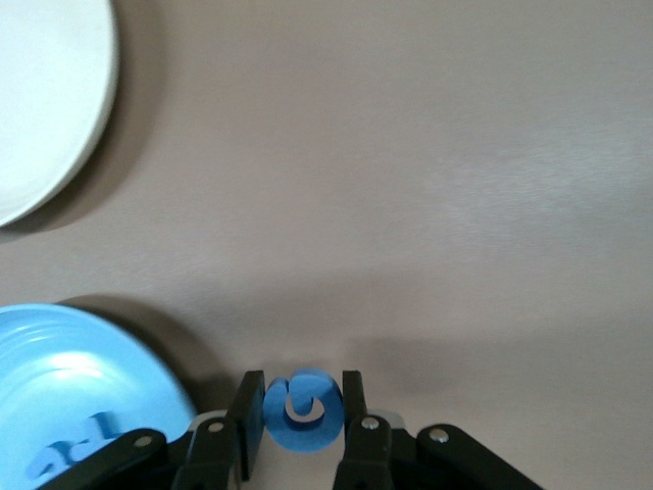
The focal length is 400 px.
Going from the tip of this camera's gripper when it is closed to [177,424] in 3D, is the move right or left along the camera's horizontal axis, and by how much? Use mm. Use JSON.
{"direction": "left", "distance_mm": 67}

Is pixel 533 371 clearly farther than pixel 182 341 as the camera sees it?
No

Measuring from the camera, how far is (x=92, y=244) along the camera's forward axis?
228 millimetres

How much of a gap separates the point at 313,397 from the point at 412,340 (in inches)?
2.86

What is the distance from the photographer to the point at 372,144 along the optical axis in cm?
20.5

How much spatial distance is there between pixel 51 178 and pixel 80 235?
1.41 inches

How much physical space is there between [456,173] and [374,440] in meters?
0.138

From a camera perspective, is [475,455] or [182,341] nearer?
[475,455]

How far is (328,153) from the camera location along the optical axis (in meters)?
0.209

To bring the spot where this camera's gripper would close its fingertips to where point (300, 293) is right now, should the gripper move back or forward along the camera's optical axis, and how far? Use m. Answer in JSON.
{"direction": "forward", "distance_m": 0.045}

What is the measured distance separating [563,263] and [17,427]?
311 millimetres

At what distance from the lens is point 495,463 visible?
3.78 inches

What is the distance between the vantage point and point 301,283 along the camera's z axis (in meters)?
0.209

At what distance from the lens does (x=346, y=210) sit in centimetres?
20.6

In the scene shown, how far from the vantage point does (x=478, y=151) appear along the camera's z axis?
197 mm

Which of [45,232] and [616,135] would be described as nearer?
[616,135]

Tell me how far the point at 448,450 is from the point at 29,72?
0.294m

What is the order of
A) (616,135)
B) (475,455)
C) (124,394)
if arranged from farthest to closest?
(124,394), (616,135), (475,455)

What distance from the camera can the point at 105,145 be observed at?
0.228m

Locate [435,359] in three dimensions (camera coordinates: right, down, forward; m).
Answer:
(0.053, 0.057, 0.198)

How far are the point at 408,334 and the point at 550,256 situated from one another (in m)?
0.079

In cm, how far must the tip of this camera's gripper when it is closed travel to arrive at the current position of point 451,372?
7.9

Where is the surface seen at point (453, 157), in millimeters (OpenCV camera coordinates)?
(63, -45, 199)

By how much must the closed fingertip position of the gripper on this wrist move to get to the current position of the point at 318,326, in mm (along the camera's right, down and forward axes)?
(6, -18, 43)

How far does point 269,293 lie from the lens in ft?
0.694

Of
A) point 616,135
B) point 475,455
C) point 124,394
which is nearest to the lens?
point 475,455

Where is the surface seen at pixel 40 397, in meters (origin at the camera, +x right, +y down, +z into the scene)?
(-0.166, 0.087, 0.226)
